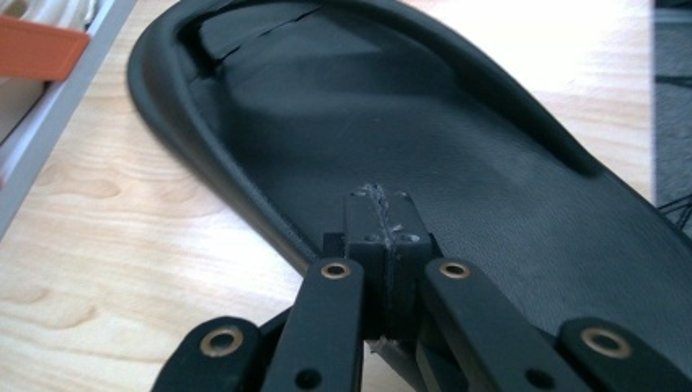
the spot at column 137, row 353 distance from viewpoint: 0.151 m
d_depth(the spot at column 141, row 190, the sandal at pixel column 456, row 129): 0.032 m
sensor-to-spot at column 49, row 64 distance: 0.210 m
